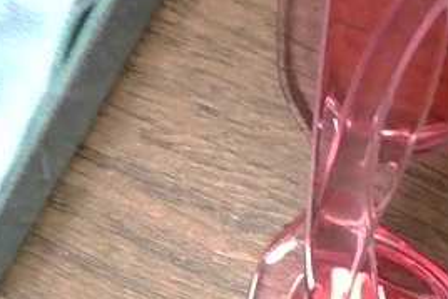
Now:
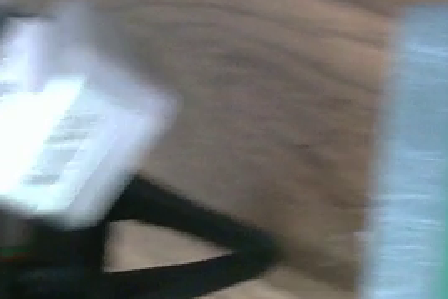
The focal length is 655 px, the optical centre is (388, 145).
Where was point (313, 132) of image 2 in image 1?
out of view
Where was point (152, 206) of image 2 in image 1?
out of view
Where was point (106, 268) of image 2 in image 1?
out of view
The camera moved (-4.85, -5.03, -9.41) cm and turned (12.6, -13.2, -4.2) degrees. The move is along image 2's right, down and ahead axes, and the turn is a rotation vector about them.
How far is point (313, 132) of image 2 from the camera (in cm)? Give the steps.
Same point in image 1: out of view, so can't triangulate
Estimated depth ≈ 25.0 cm
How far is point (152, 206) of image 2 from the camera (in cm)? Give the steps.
Same point in image 1: out of view, so can't triangulate
Estimated depth ≈ 21.9 cm
